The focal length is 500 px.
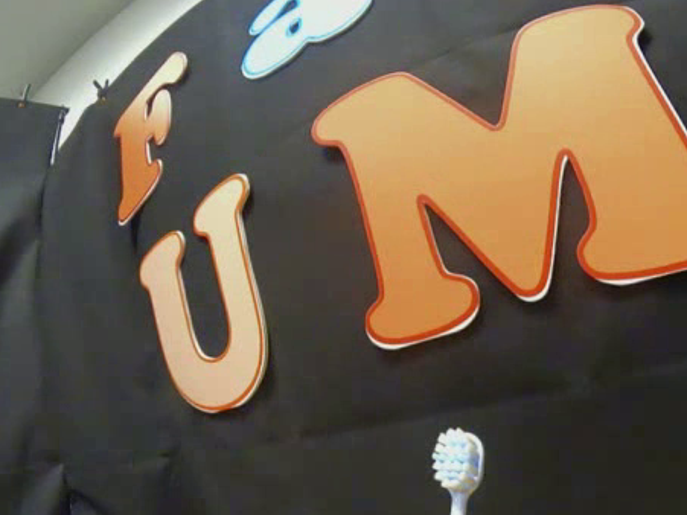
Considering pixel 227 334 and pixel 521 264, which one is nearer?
pixel 521 264

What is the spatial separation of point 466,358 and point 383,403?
4.20 inches

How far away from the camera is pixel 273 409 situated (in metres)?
0.554

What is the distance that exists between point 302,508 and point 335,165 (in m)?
0.456

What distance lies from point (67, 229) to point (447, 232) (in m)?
0.799

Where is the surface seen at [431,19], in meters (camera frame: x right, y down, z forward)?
(0.080, -0.311, 0.482)

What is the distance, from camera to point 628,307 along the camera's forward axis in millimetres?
336

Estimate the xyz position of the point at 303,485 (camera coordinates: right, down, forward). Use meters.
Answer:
(-0.056, 0.301, 0.520)

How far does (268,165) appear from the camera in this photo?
589 mm

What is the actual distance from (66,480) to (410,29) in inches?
37.51

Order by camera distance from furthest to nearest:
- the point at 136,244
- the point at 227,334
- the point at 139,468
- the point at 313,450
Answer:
the point at 136,244, the point at 139,468, the point at 227,334, the point at 313,450

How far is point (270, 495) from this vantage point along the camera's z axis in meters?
0.553

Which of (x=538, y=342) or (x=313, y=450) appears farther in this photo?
(x=313, y=450)

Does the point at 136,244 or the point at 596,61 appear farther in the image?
the point at 136,244

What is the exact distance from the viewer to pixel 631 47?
0.342 m

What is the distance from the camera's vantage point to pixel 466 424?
16.15 inches

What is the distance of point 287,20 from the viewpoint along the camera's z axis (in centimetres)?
63.8

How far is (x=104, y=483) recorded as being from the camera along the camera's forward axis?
69.4 centimetres

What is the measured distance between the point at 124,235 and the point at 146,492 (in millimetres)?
507

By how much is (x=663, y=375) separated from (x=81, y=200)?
102.0 centimetres

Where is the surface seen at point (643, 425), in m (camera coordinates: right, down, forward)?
(0.243, 0.145, 0.317)

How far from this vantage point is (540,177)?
1.260 ft

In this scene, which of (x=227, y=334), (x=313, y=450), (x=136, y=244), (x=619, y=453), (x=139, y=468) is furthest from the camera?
(x=136, y=244)
